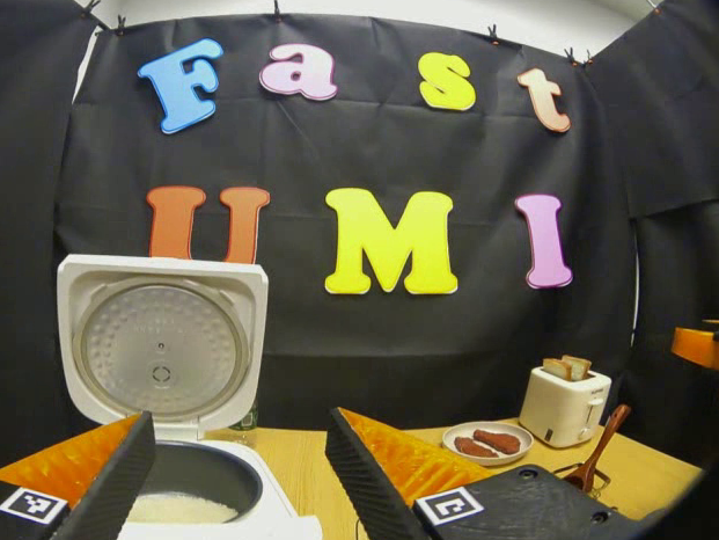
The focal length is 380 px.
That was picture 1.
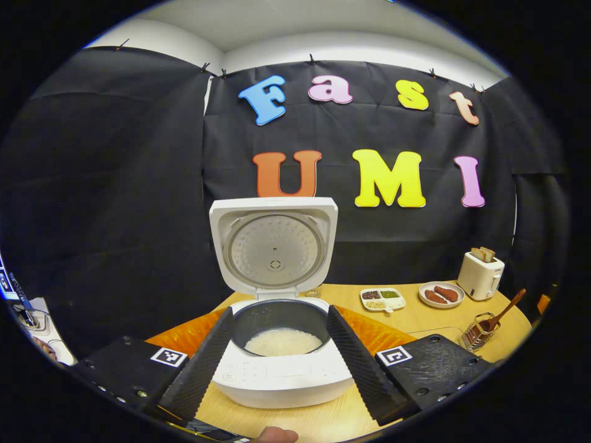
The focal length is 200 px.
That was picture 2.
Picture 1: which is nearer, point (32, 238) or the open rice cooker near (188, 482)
open rice cooker near (188, 482)
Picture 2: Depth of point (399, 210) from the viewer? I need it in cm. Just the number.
75.1
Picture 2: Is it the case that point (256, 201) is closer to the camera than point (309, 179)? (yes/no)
yes
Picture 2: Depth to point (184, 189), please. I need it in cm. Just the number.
74.6
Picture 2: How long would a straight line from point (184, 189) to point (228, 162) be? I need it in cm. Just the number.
24.2
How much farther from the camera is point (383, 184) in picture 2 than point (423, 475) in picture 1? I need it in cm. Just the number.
66.6
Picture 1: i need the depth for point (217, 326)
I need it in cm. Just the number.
37.2
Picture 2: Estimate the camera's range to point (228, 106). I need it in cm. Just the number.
79.9
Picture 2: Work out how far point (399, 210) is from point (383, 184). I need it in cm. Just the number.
14.1
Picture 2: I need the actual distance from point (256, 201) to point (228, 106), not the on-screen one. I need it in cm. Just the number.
83.0
